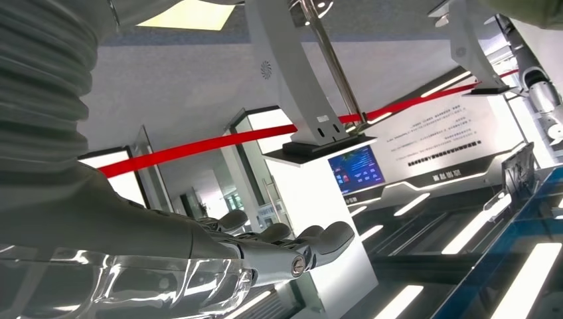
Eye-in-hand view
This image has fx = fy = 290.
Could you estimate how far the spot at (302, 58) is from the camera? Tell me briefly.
That's 1.40 meters.

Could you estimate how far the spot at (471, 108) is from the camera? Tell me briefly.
That's 5.73 meters.

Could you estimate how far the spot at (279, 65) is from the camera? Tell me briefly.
That's 1.34 meters.

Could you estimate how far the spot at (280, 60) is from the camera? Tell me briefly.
That's 1.35 meters.

